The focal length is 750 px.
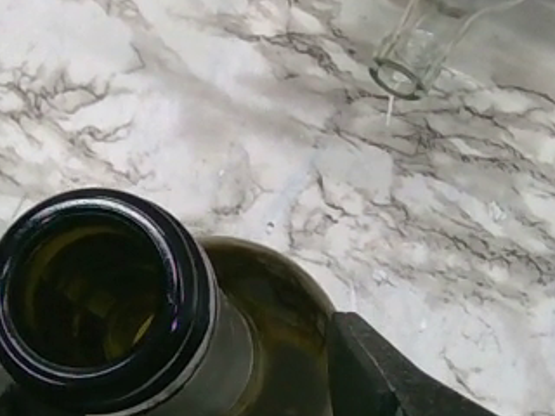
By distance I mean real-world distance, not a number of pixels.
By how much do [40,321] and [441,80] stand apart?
0.351 m

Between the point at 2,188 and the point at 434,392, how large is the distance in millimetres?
353

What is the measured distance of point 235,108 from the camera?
1.361 feet

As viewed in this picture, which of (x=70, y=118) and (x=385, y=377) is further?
(x=70, y=118)

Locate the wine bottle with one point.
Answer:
(195,385)

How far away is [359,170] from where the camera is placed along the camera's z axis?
1.314 feet

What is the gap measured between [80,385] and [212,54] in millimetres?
352

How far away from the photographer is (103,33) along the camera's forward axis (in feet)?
1.422

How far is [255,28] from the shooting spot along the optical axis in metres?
0.429

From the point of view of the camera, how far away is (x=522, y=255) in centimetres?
38.3

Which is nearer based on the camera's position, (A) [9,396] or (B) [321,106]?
(A) [9,396]

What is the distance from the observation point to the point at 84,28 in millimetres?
435

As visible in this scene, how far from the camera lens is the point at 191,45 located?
1.405 ft

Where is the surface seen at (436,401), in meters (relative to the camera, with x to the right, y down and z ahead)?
(0.021, 0.025, 0.098)

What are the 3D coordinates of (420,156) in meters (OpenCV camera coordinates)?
(0.075, -0.027, 0.401)

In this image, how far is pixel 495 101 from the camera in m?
0.409

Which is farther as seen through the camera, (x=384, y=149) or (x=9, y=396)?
(x=384, y=149)
